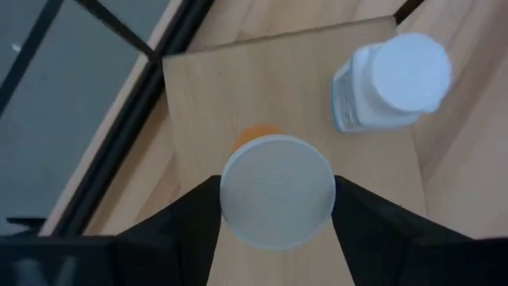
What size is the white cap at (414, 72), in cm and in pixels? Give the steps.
Real span ≈ 3.8 cm
Edges: (371, 72), (451, 72)
Apparent span = 451 - 371 = 80 px
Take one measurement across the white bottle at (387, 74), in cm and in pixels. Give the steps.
Real span ≈ 4.6 cm
Edges: (379, 42), (401, 125)
Apparent span = sqrt((401 - 379)^2 + (125 - 42)^2) = 86 px
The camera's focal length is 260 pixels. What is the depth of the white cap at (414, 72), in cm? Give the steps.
Distance = focal length * real span / apparent span = 260 * 3.8 / 80 = 12.3 cm
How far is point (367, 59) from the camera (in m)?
0.142
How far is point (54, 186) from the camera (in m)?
1.173
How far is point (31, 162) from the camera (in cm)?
118.0
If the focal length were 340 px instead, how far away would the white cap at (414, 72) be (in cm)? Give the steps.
Distance = focal length * real span / apparent span = 340 * 3.8 / 80 = 16.1 cm
